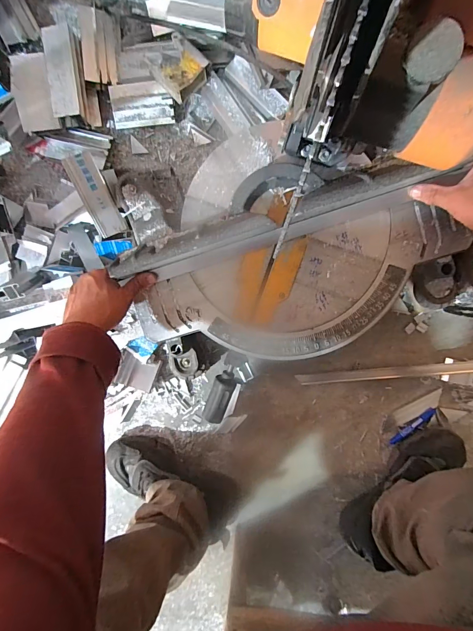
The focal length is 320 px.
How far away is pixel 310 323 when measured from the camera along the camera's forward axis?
0.469 meters

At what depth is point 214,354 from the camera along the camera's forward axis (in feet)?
2.085

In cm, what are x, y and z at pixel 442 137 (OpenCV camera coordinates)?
(12.6, -10.9, 19.7)

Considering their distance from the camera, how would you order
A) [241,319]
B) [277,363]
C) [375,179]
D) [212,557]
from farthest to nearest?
1. [212,557]
2. [277,363]
3. [241,319]
4. [375,179]

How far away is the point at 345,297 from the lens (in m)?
0.461

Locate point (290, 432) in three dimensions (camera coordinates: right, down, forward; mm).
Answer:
(107, 231, 637)

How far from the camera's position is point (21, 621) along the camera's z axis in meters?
0.190

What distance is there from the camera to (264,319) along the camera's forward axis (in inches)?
18.82

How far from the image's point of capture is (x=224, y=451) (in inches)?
25.72

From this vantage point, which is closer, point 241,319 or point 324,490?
point 241,319

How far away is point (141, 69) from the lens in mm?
542

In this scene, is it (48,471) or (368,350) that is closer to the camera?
(48,471)

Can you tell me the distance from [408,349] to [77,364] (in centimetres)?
55.4

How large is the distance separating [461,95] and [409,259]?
0.291m

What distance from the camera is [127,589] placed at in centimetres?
38.4

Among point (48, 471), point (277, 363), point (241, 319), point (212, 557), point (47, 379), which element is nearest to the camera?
point (48, 471)

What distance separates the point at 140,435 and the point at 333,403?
392 mm

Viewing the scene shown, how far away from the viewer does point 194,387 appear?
644 millimetres

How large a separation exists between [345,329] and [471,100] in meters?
0.318

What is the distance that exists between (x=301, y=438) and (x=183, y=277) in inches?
15.50

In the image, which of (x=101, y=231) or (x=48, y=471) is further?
(x=101, y=231)

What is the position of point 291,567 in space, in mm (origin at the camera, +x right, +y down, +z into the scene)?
(111, 508, 651)

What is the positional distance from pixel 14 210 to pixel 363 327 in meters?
0.666
